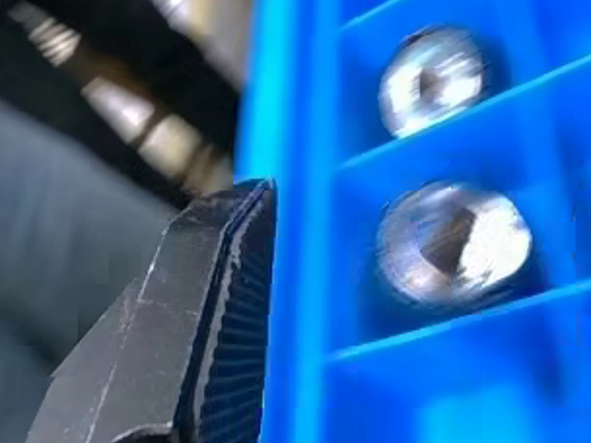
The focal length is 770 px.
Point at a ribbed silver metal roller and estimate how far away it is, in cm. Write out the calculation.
Pixel: (455, 239)
Endpoints: (454, 183), (454, 307)
Apparent size = 307 - 183 = 124 px
Actual size ≈ 2.8 cm
Distance = focal length × actual size / apparent size = 770 × 2.8 / 124 = 17.4 cm
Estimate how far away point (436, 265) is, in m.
0.167
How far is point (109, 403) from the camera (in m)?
0.064
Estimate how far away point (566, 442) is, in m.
0.138
